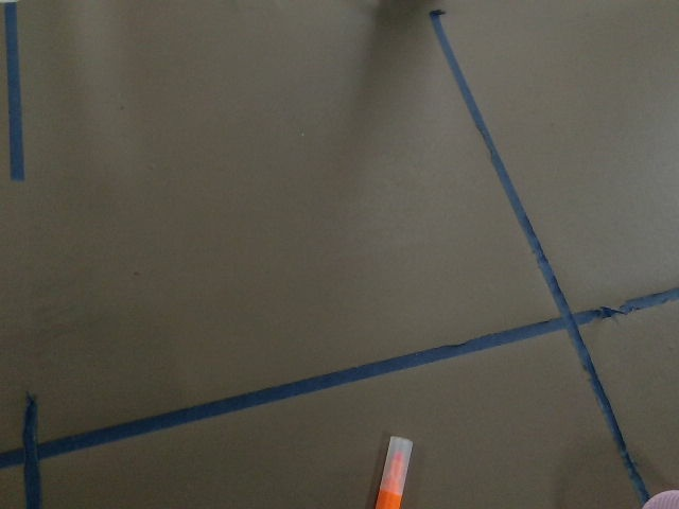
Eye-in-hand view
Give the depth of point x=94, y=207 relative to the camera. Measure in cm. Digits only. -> 38.3
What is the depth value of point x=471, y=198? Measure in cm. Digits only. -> 43.5
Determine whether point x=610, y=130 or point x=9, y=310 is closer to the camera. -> point x=9, y=310
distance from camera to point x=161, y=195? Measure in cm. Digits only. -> 39.4
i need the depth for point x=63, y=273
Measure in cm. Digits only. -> 36.1
